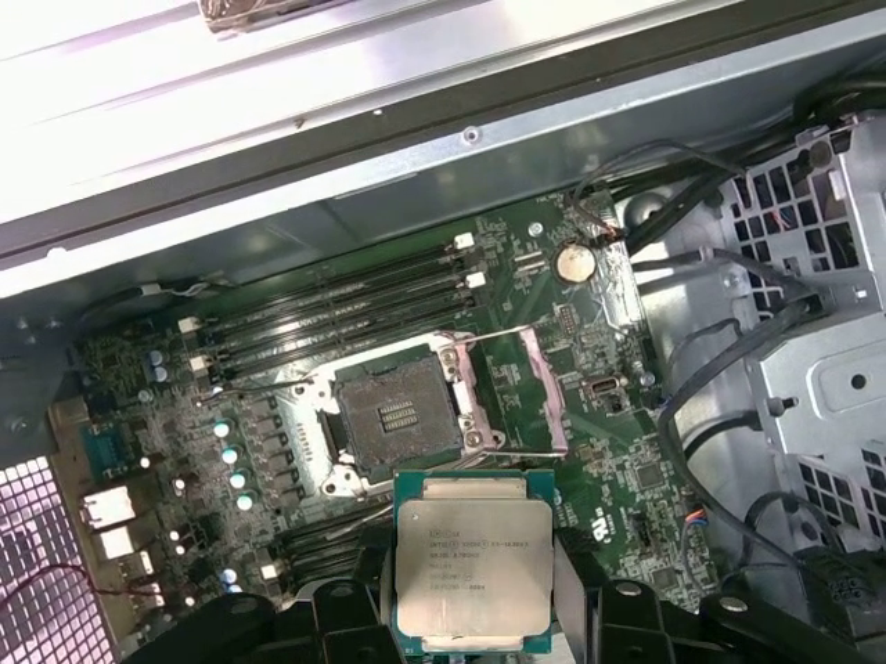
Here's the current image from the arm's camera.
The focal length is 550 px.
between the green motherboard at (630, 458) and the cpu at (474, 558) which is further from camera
the green motherboard
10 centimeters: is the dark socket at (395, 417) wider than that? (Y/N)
N
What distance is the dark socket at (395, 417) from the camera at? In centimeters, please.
29.7 centimeters
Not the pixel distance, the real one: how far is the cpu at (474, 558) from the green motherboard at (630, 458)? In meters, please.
0.182 meters
